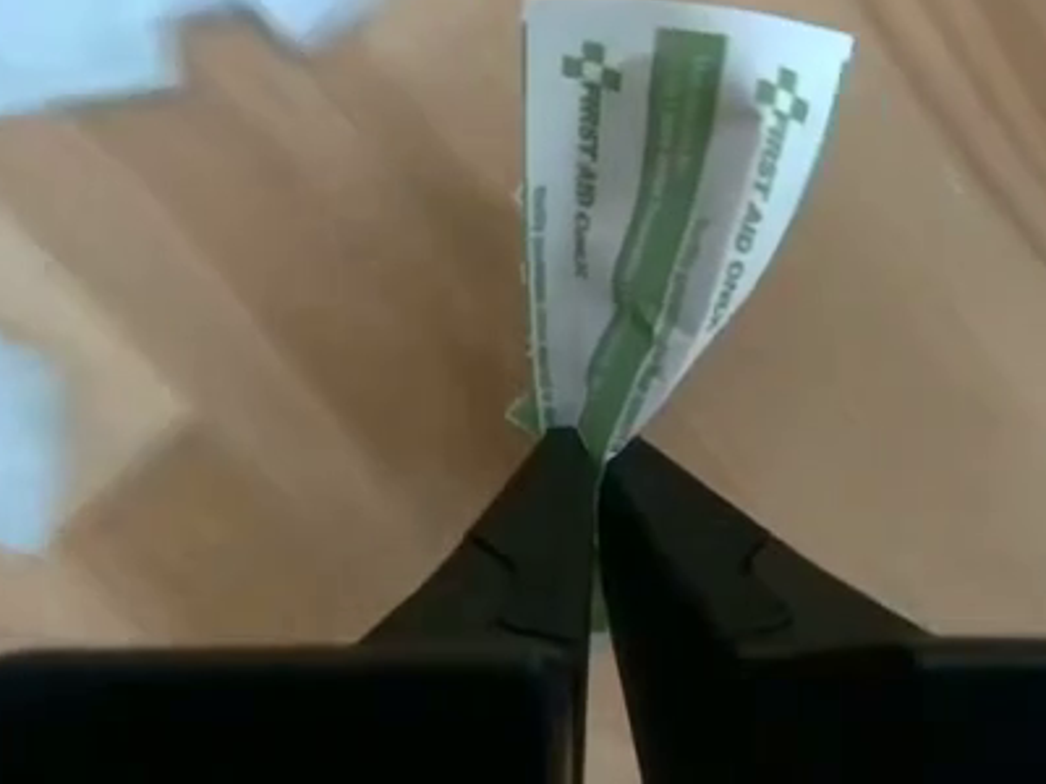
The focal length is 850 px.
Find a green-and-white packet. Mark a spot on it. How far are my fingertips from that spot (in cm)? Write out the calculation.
Where the fingertips would meet: at (601, 462), depth ≈ 10.9 cm
Green-and-white packet: at (681, 90), depth ≈ 9.9 cm
Forward = object depth - fingertip depth = 9.9 - 10.9 = -1.0 cm
Right of the fingertips ≈ 0.8 cm
Down from the fingertips ≈ -4.5 cm
Distance = sqrt(forward^2 + right^2 + down^2) = sqrt((-1.0)^2 + 0.8^2 + (-4.5)^2) = 4.7 cm
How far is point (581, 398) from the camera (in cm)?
10.9
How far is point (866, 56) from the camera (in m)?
0.116
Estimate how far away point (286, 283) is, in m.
0.129
